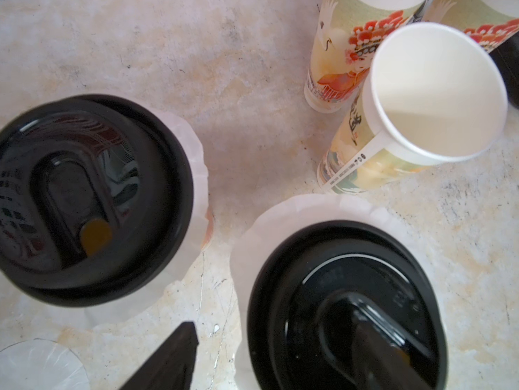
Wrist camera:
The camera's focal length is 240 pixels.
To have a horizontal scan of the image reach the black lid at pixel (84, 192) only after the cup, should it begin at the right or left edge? right
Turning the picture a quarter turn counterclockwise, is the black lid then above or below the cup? below
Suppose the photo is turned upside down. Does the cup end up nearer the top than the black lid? no
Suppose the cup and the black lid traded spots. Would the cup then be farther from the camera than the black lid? no
